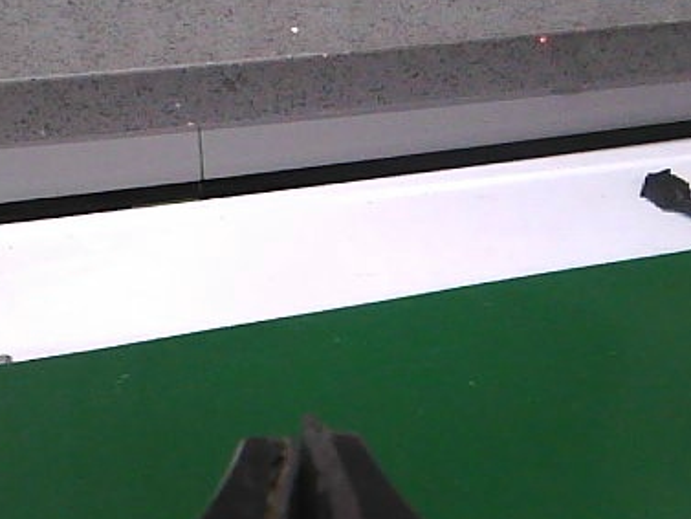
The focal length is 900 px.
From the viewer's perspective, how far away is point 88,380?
1.188 ft

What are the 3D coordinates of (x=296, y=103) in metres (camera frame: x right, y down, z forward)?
(-0.030, -0.093, 0.539)

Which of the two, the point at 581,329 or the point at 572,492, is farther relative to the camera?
the point at 581,329

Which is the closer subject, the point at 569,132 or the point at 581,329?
the point at 581,329

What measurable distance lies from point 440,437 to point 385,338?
56mm

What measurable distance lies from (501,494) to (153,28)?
0.35m

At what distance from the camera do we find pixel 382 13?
1.843 ft

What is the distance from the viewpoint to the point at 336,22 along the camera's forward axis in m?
0.55

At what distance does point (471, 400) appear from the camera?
0.36 meters

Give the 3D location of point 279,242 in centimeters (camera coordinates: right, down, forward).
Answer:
(-4.0, -1.0, 54.1)

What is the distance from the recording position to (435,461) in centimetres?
34.1

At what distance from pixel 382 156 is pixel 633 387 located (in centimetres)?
27.2

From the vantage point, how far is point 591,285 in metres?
0.42

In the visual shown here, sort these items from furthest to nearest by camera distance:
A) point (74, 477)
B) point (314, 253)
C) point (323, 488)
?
point (314, 253) > point (74, 477) > point (323, 488)

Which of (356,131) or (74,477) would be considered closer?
(74,477)

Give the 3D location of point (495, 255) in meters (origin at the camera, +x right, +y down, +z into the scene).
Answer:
(0.089, -0.002, 0.542)

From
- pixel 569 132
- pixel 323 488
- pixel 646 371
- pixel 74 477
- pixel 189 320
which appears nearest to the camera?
pixel 323 488

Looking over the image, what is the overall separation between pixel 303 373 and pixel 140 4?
0.30 metres

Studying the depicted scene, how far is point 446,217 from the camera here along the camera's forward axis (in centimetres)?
56.8

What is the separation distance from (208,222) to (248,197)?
0.04 m

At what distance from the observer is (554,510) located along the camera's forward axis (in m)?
0.33

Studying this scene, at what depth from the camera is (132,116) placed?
1.691ft
